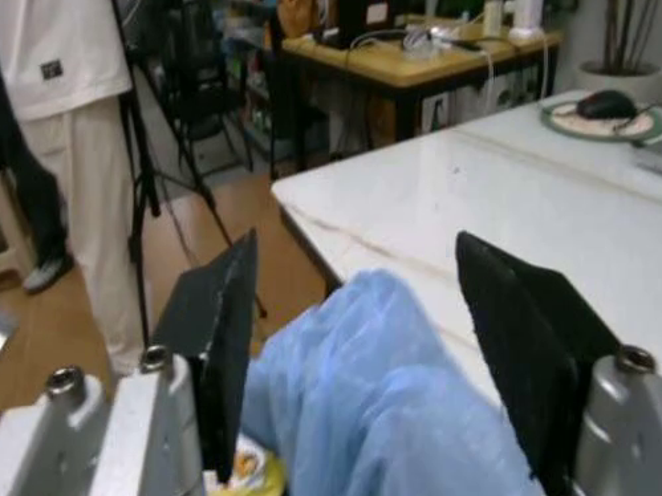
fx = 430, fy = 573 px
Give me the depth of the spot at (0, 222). 2.018 m
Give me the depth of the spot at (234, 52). 3.364 m
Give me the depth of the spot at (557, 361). 0.082 m
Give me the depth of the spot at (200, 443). 0.082 m
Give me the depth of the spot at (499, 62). 1.574 m
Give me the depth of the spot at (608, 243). 0.550 m
